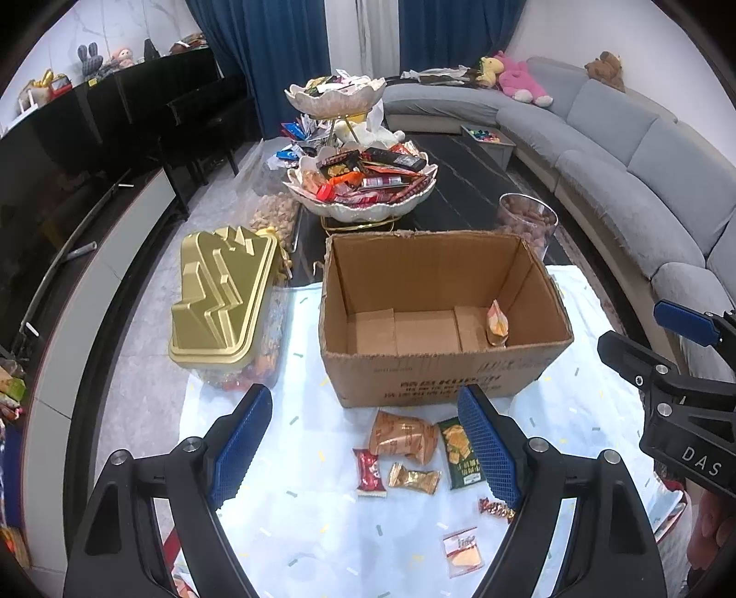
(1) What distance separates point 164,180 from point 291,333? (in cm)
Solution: About 145.6 cm
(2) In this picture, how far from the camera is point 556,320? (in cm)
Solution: About 24.1 cm
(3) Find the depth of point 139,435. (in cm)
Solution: About 70.5 cm
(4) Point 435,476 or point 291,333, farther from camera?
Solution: Point 291,333
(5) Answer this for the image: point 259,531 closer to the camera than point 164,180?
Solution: Yes
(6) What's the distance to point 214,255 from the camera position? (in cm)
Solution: About 28.7 cm
